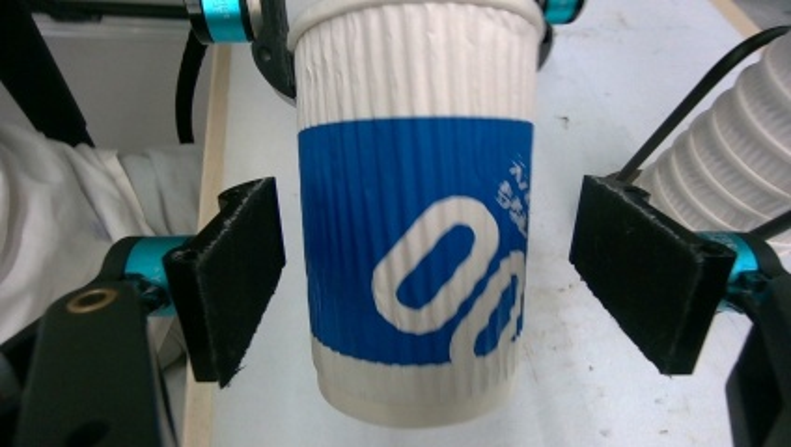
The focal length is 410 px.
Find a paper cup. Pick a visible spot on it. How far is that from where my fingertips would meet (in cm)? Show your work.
Where the fingertips would meet: pixel (427, 246), depth ≈ 11.2 cm
Paper cup: pixel (416, 69), depth ≈ 8.7 cm
Ahead = object depth − fingertip depth = 8.7 − 11.2 = -2.5 cm
Right of the fingertips ≈ -0.4 cm
Down from the fingertips ≈ -3.9 cm
Total distance = √(ahead² + right² + down²) = √((-2.5)² + (-0.4)² + (-3.9)²) = 4.6 cm
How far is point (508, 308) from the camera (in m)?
0.10
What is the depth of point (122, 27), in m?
1.22
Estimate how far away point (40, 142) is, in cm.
30.9
